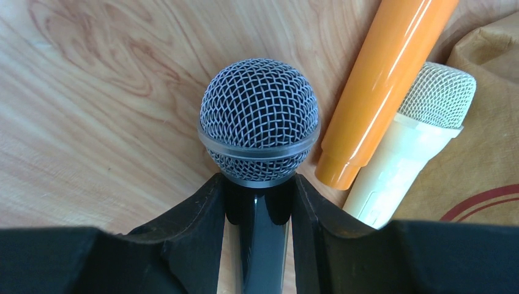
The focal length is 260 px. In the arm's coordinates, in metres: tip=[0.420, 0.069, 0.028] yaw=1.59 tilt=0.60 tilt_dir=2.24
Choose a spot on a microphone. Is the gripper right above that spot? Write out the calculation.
Microphone: pixel (426, 124)
Going straight down, the gripper lands at: (246, 177)
Offset right in the image ≈ 0.097 m
Offset up in the image ≈ 0.025 m
Image right, in the arm's axes = (cos(yaw), sin(yaw)) = (cos(1.59), sin(1.59)) = (-0.019, 1.000)
Image up, in the arm's axes = (-sin(yaw), cos(yaw)) = (-1.000, -0.019)
Move = offset right × image right + offset up × image up = 0.097 × (-0.019, 1.000) + 0.025 × (-1.000, -0.019) = (-0.027, 0.097) m
New position = tip + move = (0.420, 0.069) + (-0.027, 0.097) = (0.393, 0.166) m
Length of the move = √((-0.027)² + 0.097²) = 0.101 m
Lined up (within 0.02 m)? 0.101 ≥ 0.02, so no
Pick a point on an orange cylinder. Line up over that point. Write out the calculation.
Orange cylinder: pixel (409, 21)
Going straight down, the gripper lands at: (246, 177)
Offset right in the image ≈ 0.081 m
Offset up in the image ≈ 0.077 m
Image right, in the arm's axes = (cos(yaw), sin(yaw)) = (cos(1.59), sin(1.59)) = (-0.019, 1.000)
Image up, in the arm's axes = (-sin(yaw), cos(yaw)) = (-1.000, -0.019)
Move = offset right × image right + offset up × image up = 0.081 × (-0.019, 1.000) + 0.077 × (-1.000, -0.019) = (-0.079, 0.080) m
New position = tip + move = (0.420, 0.069) + (-0.079, 0.080) = (0.341, 0.149) m
Length of the move = √((-0.079)² + 0.080²) = 0.112 m
Lined up before moving (within 0.02 m)? 0.112 ≥ 0.02, so no
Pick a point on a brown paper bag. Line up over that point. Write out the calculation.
Brown paper bag: pixel (464, 190)
Going straight down, the gripper lands at: (246, 177)
Offset right in the image ≈ 0.128 m
Offset up in the image ≈ -0.020 m
Image right, in the arm's axes = (cos(yaw), sin(yaw)) = (cos(1.59), sin(1.59)) = (-0.019, 1.000)
Image up, in the arm's axes = (-sin(yaw), cos(yaw)) = (-1.000, -0.019)
Move = offset right × image right + offset up × image up = 0.128 × (-0.019, 1.000) + (-0.020) × (-1.000, -0.019) = (0.018, 0.128) m
New position = tip + move = (0.420, 0.069) + (0.018, 0.128) = (0.438, 0.197) m
Length of the move = √(0.018² + 0.128²) = 0.129 m
Lined up before moving (within 0.02 m)? 0.129 ≥ 0.02, so no
